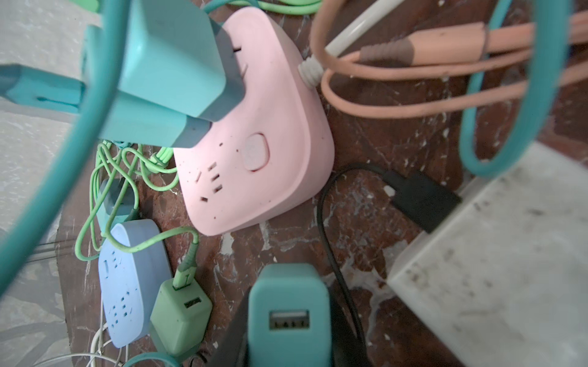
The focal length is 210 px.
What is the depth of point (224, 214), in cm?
10.9
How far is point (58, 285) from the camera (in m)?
0.53
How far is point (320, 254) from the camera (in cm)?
11.3
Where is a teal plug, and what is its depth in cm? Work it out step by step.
Position in the image: (288, 320)
Edges: (248, 315), (330, 315)
Span in the image = 330 - 248 = 82 px
Physical span: about 2.6 cm
Distance from the camera = focal length * physical span / span in the image = 210 * 2.6 / 82 = 6.7 cm
